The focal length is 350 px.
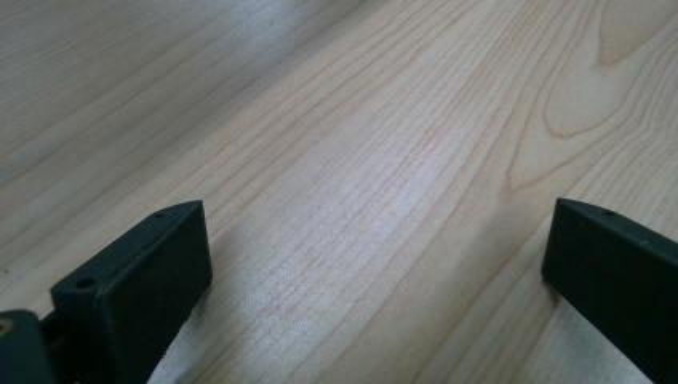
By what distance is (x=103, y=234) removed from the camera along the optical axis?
132mm

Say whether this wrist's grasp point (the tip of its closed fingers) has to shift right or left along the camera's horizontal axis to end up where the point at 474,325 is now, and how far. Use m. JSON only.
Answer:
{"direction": "right", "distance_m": 0.035}

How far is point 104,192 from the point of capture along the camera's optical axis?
141mm

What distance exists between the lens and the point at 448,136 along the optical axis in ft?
0.490

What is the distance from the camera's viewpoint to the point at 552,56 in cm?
17.0

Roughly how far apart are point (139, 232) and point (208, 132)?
3.53 inches

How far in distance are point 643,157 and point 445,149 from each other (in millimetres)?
82

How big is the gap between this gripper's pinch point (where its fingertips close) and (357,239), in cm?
1.9

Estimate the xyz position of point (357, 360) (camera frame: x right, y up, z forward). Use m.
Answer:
(0.006, -0.054, 0.111)

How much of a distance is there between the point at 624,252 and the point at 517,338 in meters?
0.050

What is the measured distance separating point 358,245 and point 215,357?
5.9cm

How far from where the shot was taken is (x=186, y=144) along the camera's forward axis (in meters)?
0.151

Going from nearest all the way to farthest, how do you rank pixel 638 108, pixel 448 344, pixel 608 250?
pixel 608 250
pixel 448 344
pixel 638 108

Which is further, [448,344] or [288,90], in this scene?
[288,90]

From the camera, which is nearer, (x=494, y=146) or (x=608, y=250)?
(x=608, y=250)

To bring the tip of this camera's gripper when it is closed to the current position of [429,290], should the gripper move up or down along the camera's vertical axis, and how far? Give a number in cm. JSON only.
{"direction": "down", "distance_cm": 2.7}

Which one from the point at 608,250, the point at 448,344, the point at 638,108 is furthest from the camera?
the point at 638,108

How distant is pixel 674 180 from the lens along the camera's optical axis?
138mm

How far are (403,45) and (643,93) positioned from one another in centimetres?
11.2

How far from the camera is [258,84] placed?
0.545 ft

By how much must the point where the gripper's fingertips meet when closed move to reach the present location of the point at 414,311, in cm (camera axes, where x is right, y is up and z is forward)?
(1.6, -3.3, 0.4)

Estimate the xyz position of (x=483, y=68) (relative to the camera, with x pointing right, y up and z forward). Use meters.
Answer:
(0.070, 0.060, 0.167)

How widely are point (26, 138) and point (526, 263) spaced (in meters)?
0.217

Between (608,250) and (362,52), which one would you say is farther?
(362,52)

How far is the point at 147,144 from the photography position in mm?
152

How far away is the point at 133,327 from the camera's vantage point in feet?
0.212

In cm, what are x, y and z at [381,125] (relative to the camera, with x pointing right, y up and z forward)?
(1.8, 2.9, 15.3)
